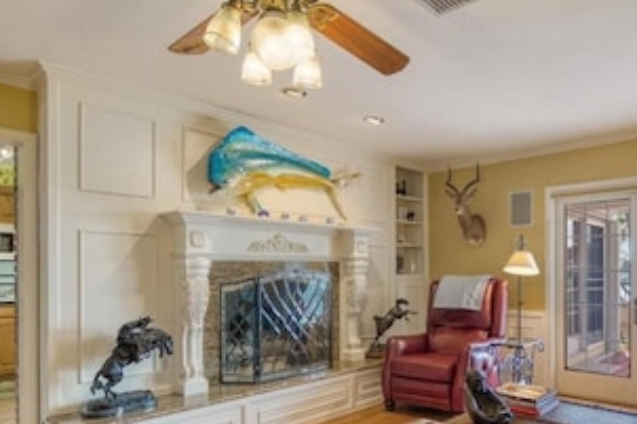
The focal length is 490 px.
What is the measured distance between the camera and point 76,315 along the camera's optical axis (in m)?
3.43

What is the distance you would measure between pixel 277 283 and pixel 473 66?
2251 mm

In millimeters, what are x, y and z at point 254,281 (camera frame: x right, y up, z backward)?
(-421, -558, -3997)

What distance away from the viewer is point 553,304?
13.8ft

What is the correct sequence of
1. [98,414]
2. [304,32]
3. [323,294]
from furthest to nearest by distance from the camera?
1. [323,294]
2. [98,414]
3. [304,32]

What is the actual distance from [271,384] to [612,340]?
2917mm

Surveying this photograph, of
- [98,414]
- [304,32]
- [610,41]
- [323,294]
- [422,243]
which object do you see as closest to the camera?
[304,32]

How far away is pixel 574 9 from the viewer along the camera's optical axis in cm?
214

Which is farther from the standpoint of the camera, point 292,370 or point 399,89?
point 292,370

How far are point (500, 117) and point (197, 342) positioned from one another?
2.75 m

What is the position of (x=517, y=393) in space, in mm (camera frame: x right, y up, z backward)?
(1012, -917, -2244)

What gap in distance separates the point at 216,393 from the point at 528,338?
2.82m

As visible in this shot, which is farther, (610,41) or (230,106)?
(230,106)

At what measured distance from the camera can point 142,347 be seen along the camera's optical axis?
3199 millimetres

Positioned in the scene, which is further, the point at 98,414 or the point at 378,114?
the point at 378,114

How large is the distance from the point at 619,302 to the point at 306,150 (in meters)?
3.07

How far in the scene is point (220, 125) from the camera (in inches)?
162

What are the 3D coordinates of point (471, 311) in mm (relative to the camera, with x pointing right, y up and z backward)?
(1366, -872, -4075)

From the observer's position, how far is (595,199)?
13.2 feet

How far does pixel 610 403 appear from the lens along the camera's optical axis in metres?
3.65

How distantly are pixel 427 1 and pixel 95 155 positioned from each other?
2337 millimetres

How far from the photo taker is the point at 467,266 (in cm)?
499

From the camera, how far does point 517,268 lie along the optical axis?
3927 mm
